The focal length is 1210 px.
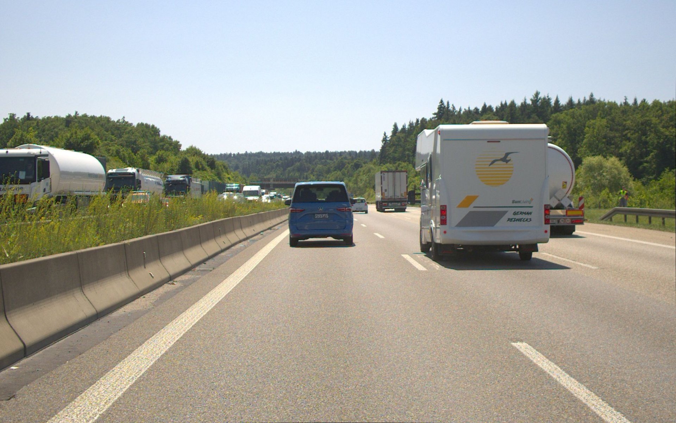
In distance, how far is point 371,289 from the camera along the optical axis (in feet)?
61.7

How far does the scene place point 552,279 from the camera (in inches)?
818

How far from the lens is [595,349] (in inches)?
459

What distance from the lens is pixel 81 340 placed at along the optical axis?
12648mm

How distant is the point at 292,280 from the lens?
68.6 ft

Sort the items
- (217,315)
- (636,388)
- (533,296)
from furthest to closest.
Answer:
(533,296) > (217,315) > (636,388)

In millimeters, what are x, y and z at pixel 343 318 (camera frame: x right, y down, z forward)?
(92, 1328, 14545)

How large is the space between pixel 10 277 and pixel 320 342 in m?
3.11

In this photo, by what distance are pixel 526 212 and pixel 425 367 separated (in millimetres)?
13780

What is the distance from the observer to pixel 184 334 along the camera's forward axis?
12.9m

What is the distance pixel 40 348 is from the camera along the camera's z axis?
11481 millimetres

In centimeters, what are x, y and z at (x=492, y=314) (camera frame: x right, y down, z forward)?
(193, 131, 1492)

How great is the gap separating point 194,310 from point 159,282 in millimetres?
3761

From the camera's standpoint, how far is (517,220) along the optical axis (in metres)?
23.8

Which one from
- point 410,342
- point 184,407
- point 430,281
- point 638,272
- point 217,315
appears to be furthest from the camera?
point 638,272

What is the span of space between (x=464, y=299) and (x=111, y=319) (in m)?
5.05

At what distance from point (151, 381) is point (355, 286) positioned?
9.76 m

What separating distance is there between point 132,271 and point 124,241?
764 mm

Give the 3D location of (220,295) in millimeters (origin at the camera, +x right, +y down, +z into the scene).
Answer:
(-1697, 1296, 17749)

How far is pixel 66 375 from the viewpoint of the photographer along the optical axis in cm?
1005

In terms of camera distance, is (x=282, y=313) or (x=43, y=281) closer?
(x=43, y=281)

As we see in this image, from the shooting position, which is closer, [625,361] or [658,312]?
[625,361]
